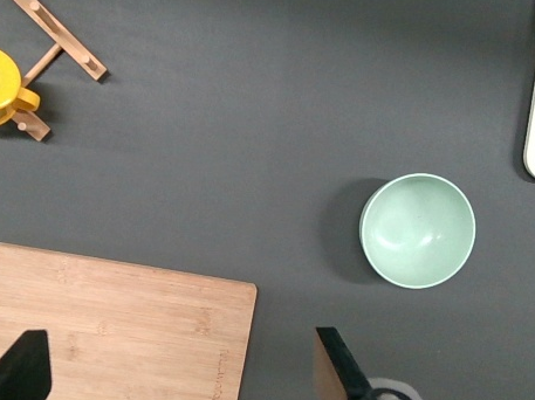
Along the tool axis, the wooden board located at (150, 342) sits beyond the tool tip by 0.387 m.
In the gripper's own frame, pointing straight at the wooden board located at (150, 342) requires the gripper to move down.
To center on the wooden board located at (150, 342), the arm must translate left.
